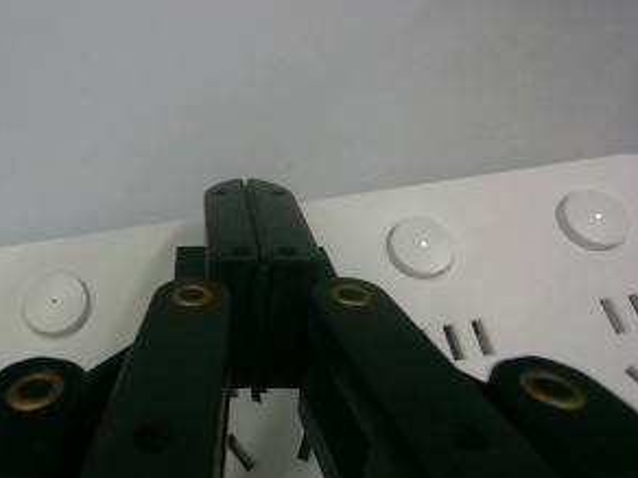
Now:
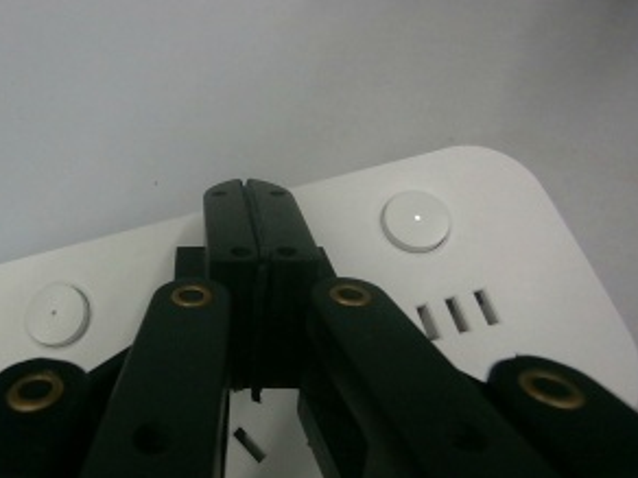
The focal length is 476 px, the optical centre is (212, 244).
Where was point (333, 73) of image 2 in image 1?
[460, 80]
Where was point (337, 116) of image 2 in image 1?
[466, 122]
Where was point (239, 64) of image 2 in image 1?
[368, 62]
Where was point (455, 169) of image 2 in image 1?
[626, 175]
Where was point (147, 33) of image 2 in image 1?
[275, 23]
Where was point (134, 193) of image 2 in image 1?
[267, 173]
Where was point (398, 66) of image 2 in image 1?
[524, 81]
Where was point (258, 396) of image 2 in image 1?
on the gripper
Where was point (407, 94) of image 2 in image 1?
[534, 108]
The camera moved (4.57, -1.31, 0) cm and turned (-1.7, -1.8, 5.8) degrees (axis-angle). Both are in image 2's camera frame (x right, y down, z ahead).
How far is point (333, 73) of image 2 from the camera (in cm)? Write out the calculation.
Same point in image 1: (460, 80)
Lens distortion: small
With the camera's turn undone = (460, 80) rotated by (1.7, 1.8, -5.8) degrees = (463, 35)
Parallax in x = 463 - 333 = 130 px
Pixels from centre = 463 - 212 = 251 px
Depth = (focal length × move right - pixels from centre × move ahead) / parallax = (476 × 4.57 - 251 × 0) / 130 = (2175.32 - 0) / 130 = 2175.32 / 130 = 16.7 cm
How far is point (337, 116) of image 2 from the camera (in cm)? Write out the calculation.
Same point in image 1: (466, 122)
Lens distortion: small
With the camera's turn undone = (466, 122) rotated by (1.7, 1.8, -5.8) degrees = (473, 78)
Parallax in x = 473 - 337 = 136 px
Pixels from centre = 473 - 212 = 261 px
Depth = (focal length × move right - pixels from centre × move ahead) / parallax = (476 × 4.57 - 261 × 0) / 136 = (2175.32 - 0) / 136 = 2175.32 / 136 = 16.0 cm
